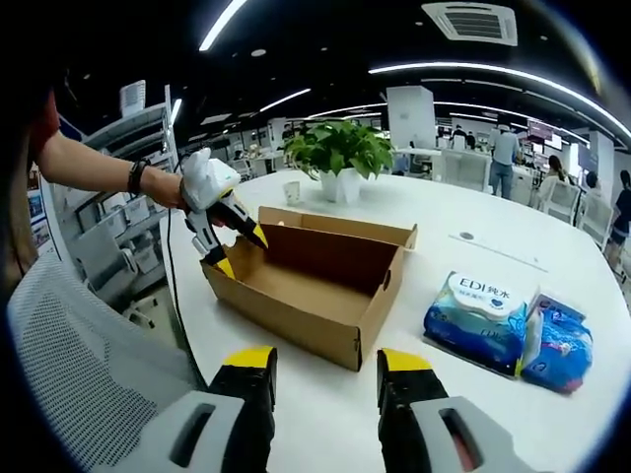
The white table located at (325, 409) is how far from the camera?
Roughly 17.8 centimeters

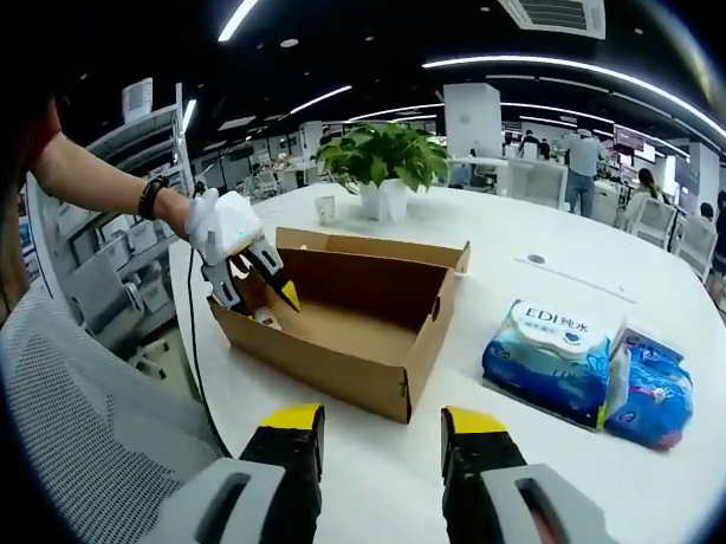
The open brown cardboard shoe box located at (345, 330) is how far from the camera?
Roughly 33.1 centimeters

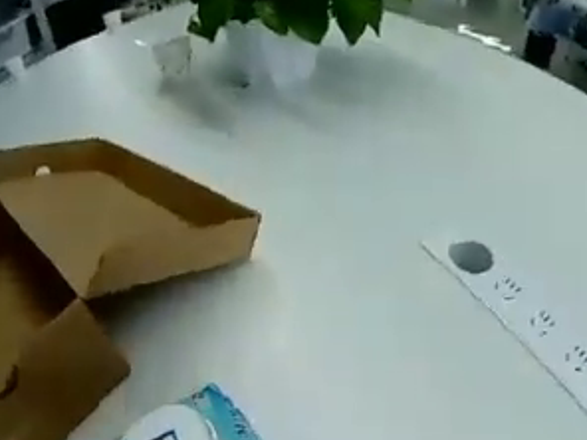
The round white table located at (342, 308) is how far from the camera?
Roughly 31.9 centimeters

